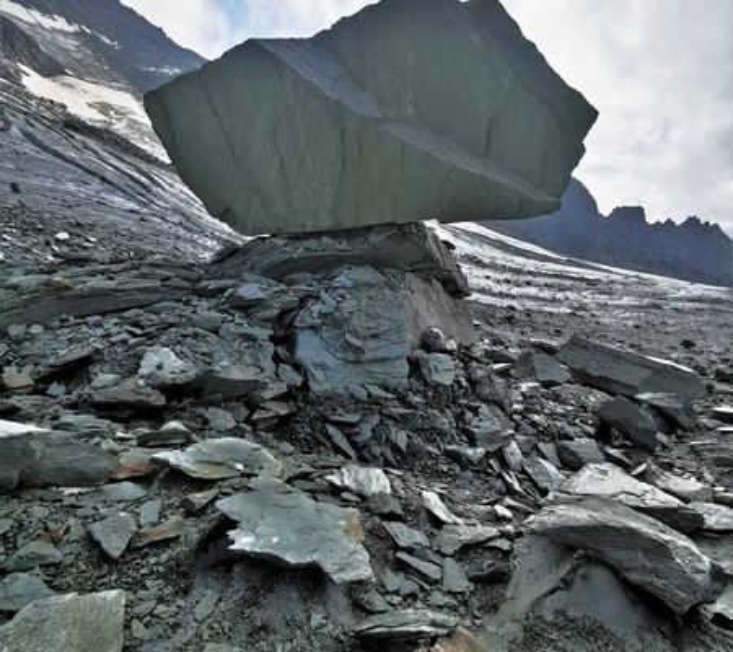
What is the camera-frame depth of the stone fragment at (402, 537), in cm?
252.0
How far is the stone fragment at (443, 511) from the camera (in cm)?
283.2
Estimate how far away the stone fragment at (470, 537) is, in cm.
265.8
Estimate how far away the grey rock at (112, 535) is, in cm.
214.7
